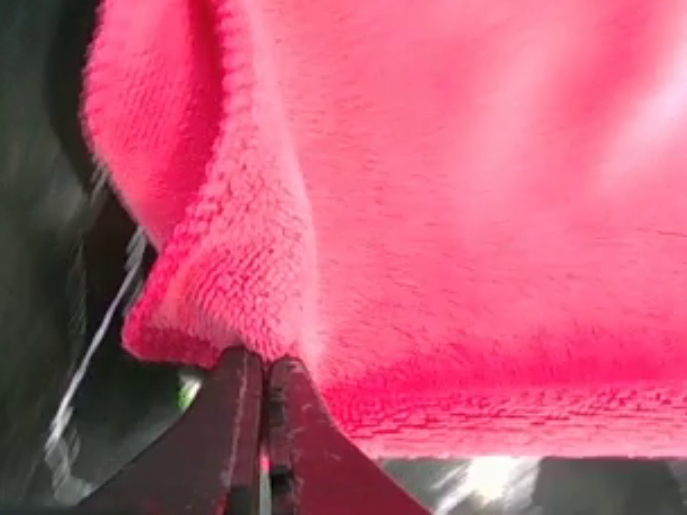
I want to know how far the spot at 229,1 is from the camera. Answer in m. No need to be exact. Reply in plain English.
Along the camera's viewing axis, the spot at 229,1 is 0.16 metres out.
Any idea how far the spot at 299,211 is from the spot at 491,48 in m? No need to be exact. Reply in plain English.
From the spot at 299,211 to the spot at 491,48 it is 0.05 metres.
Which sits in front relative to the camera, the spot at 649,346 or the spot at 202,238? Reply in plain English.
For the spot at 649,346 versus the spot at 202,238, closer to the camera is the spot at 202,238.
What is the true 3D distance from the spot at 44,367 to the spot at 202,238 in m? No need to be exact. Reply in plain English.
The distance from the spot at 44,367 to the spot at 202,238 is 0.05 metres.
camera to the spot at 44,367 distance pls
Answer in m. No need to be exact. Reply in plain English.
Looking through the camera, the spot at 44,367 is about 0.17 metres away.
How far away from the viewer does the spot at 299,211 sit in m? No need to be exact. Reply in plain English.
In camera coordinates, the spot at 299,211 has a depth of 0.16 metres.
How much is the distance from the spot at 229,1 to the spot at 649,346 in m? No need to be exact. Reply in plain English.
The distance from the spot at 229,1 to the spot at 649,346 is 0.11 metres.
